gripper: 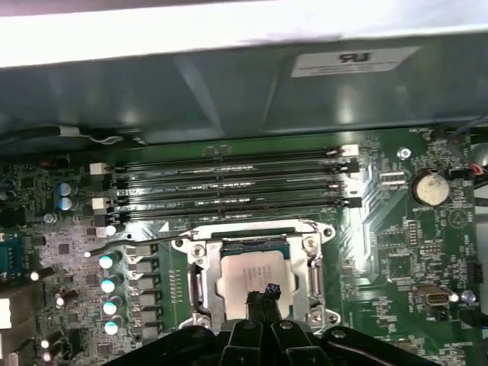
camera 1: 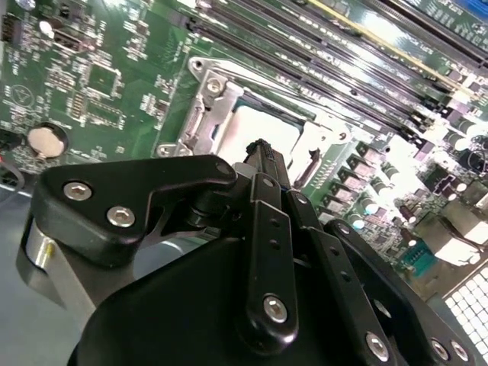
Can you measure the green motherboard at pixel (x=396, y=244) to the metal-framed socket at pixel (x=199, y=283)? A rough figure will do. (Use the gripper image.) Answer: Approximately 13 centimetres
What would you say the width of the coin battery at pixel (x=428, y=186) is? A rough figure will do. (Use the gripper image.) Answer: Approximately 2 centimetres
